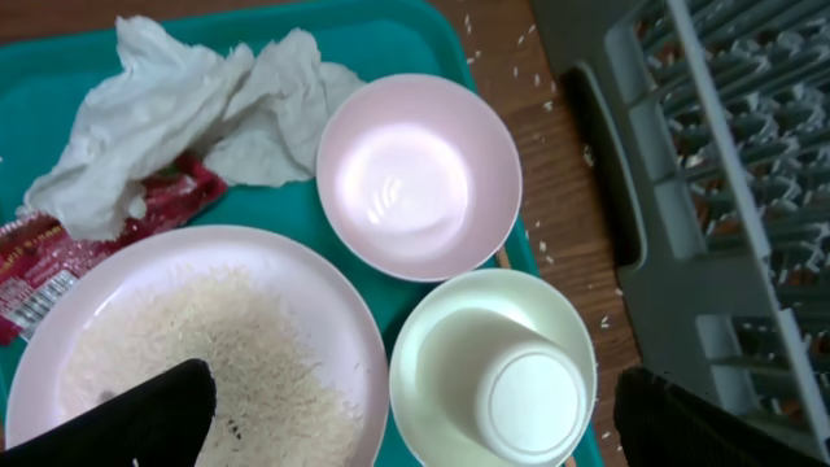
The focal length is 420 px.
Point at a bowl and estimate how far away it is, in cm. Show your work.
Location: (446, 330)
Endpoints: (391, 367), (595, 367)
Size in pixels = 595 − 391 = 204 px
Physical size ≈ 11.5 cm
Depth = focal length × physical size / size in pixels = 420 × 11.5 / 204 = 23.7 cm
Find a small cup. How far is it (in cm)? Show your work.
Location: (532, 402)
Endpoints: (426, 338), (578, 432)
Size in pixels = √((578 − 426)² + (432 − 338)²) = 179 px
Physical size ≈ 8.5 cm
Depth = focal length × physical size / size in pixels = 420 × 8.5 / 179 = 19.9 cm
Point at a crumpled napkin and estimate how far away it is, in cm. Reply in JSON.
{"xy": [195, 105], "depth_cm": 21.0}
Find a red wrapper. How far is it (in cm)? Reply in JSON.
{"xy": [78, 240], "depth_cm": 19.8}
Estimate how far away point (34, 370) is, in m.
0.21
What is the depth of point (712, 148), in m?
0.23
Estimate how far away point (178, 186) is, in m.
0.23
